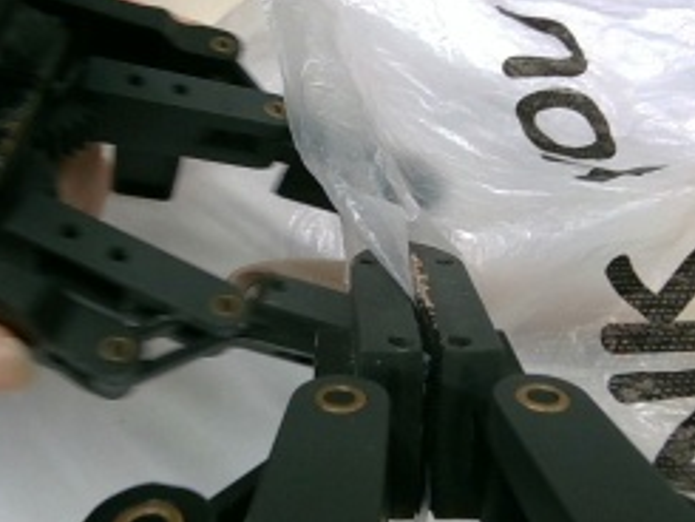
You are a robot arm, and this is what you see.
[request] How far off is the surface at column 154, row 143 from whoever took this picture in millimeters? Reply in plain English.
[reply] Maybe 147 mm.
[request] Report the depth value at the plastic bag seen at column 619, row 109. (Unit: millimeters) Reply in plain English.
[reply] 208 mm, roughly.
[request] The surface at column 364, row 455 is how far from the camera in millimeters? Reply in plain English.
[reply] Its depth is about 75 mm.
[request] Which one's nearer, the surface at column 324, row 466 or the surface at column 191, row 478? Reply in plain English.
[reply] The surface at column 324, row 466 is closer to the camera.
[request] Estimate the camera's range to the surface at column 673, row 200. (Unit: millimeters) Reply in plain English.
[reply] Somewhere near 187 mm.
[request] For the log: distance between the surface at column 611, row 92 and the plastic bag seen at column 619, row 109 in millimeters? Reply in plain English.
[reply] ~8 mm
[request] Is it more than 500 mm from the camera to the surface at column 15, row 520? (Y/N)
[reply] N
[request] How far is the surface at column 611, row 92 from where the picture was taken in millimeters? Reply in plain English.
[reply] The camera is 212 mm from the surface at column 611, row 92.
